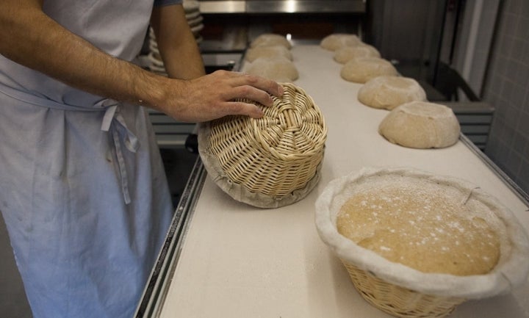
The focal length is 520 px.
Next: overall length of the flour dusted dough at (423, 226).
19 centimeters.
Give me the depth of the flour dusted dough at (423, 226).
62 centimeters.
